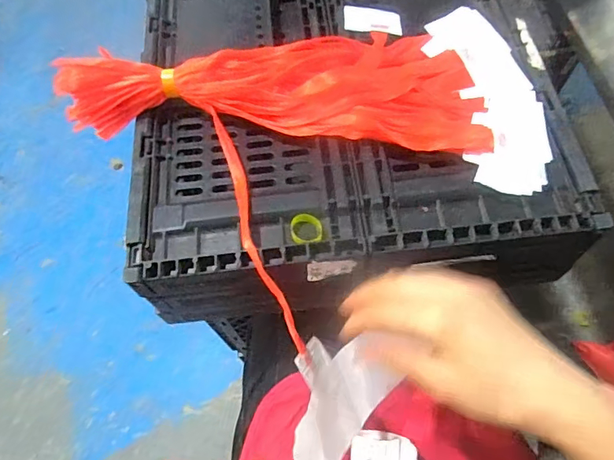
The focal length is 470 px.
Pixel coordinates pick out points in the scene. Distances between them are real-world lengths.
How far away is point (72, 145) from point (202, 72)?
1.004m

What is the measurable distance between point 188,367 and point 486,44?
883 millimetres

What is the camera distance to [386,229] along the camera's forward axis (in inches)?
15.40

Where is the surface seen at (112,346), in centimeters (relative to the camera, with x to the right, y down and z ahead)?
(-44.8, 27.0, 108.9)

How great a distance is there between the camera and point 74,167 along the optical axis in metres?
1.261

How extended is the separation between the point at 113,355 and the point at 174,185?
794 mm

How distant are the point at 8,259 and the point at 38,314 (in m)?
0.186

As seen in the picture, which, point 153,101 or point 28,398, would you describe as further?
point 28,398

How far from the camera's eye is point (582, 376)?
287mm

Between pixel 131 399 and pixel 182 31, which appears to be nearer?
pixel 182 31

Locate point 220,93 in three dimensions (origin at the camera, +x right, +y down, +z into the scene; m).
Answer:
(-0.080, -0.126, 0.436)

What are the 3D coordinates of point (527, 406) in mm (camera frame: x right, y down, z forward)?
(128, 102, 274)

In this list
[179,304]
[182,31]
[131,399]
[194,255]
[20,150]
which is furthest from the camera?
[20,150]

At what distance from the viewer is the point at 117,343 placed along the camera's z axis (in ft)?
3.580

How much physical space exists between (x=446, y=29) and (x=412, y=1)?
74mm

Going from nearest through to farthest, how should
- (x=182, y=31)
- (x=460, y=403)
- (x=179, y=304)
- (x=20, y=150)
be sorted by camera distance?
(x=460, y=403), (x=179, y=304), (x=182, y=31), (x=20, y=150)

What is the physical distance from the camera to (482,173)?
0.401m

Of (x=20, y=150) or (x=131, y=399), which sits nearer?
(x=131, y=399)

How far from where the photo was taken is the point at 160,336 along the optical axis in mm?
1092

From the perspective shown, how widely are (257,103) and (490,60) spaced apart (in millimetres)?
231

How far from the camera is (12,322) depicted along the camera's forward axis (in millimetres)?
1136

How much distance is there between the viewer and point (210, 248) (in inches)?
15.77

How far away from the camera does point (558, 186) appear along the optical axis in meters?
0.407
